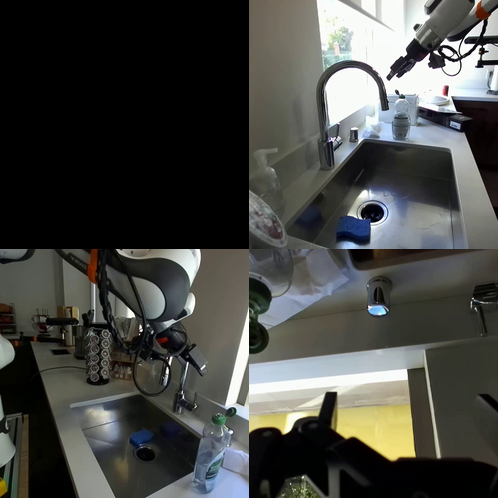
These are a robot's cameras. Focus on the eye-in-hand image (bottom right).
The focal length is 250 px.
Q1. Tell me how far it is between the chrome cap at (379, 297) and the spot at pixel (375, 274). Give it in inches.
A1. 1.8

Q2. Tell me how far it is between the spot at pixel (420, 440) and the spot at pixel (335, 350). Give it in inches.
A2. 9.6

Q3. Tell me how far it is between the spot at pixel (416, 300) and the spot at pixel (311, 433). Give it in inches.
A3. 17.8

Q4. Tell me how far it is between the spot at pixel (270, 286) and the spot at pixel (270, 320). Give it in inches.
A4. 11.9

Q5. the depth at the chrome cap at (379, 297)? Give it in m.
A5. 0.441

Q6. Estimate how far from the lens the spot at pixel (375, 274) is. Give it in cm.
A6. 45.0

